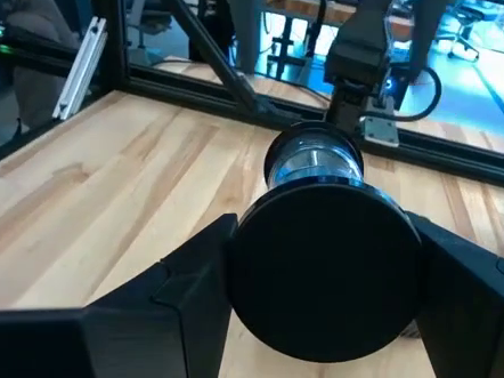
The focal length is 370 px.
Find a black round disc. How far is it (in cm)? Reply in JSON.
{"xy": [325, 246], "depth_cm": 8.2}
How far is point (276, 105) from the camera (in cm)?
59.9
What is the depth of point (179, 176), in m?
0.43
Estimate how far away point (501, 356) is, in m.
0.06
